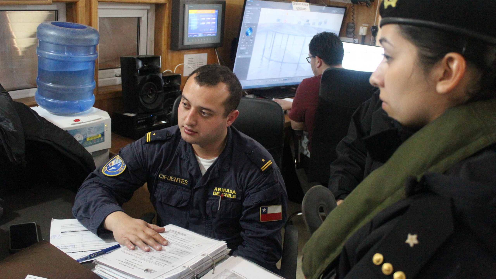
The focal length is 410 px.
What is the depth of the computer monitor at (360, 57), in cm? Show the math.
Edge pixels: (343, 53), (382, 58)
Physical size across the view ≈ 33.8 cm
Size in the image = √((382 - 343)² + (58 - 53)²) = 39 px
Distance from the camera = focal length × physical size / size in the image = 410 × 33.8 / 39 = 355.3 cm
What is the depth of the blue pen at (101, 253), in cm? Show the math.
Edge pixels: (77, 261), (120, 245)
Physical size across the view ≈ 13.6 cm
Size in the image = √((120 - 77)² + (261 - 245)²) = 46 px
Distance from the camera = focal length × physical size / size in the image = 410 × 13.6 / 46 = 121.2 cm
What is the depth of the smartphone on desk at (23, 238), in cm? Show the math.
Edge pixels: (9, 236), (39, 237)
Physical size across the view ≈ 9.6 cm
Size in the image = √((39 - 9)² + (237 - 236)²) = 30 px
Distance from the camera = focal length × physical size / size in the image = 410 × 9.6 / 30 = 131.2 cm
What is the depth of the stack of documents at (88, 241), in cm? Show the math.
Edge pixels: (52, 218), (105, 248)
Physical size across the view ≈ 19.2 cm
Size in the image = √((105 - 52)² + (248 - 218)²) = 61 px
Distance from the camera = focal length × physical size / size in the image = 410 × 19.2 / 61 = 129.0 cm
